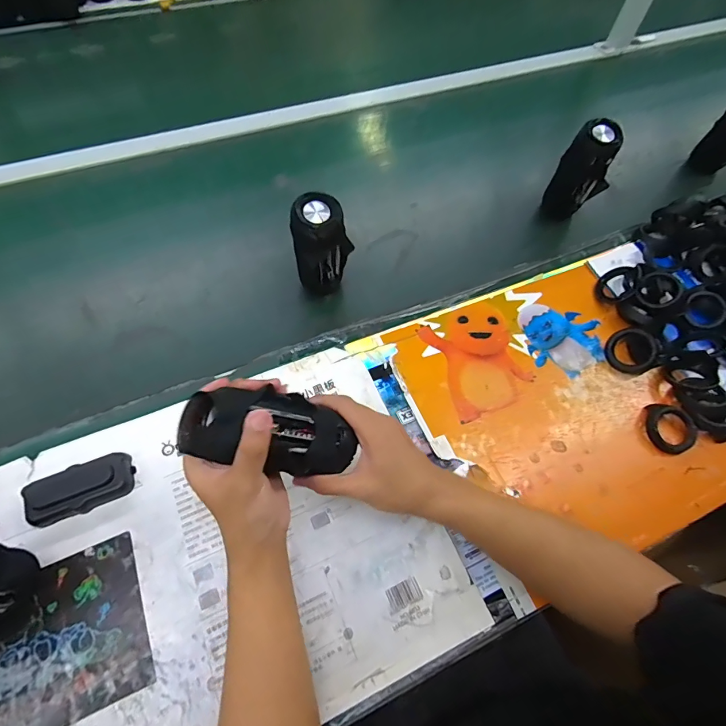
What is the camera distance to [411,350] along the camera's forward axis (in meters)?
0.574

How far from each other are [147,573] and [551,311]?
61.6 centimetres

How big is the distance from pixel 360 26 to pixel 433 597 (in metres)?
1.512

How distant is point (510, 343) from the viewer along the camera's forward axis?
1.920ft

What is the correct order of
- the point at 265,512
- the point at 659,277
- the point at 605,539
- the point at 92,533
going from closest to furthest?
the point at 265,512
the point at 605,539
the point at 92,533
the point at 659,277

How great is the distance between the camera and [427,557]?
0.449 meters

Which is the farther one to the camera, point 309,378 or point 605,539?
point 309,378

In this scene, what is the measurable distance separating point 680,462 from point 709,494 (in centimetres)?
4.4

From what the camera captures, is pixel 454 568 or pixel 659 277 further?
pixel 659 277

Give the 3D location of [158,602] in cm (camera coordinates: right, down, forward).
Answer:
(-20.9, 24.5, 42.1)

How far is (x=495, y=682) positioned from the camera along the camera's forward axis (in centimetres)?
51.9

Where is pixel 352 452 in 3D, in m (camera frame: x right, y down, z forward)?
(-0.011, 0.088, 0.408)

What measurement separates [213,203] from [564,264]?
0.684 m

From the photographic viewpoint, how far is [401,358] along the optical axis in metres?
0.569

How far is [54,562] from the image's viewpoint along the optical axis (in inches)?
16.98

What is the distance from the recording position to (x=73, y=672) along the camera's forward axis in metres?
0.392

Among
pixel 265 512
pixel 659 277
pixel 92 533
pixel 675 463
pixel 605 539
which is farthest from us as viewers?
pixel 659 277

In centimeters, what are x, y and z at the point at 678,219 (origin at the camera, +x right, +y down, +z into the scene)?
(51.5, -23.5, 67.2)

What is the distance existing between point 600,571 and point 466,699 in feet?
0.835

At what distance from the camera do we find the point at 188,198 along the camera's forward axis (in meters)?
0.844

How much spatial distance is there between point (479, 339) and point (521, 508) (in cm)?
24.9

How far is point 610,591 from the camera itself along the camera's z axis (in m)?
0.382

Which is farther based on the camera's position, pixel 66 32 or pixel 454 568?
pixel 66 32
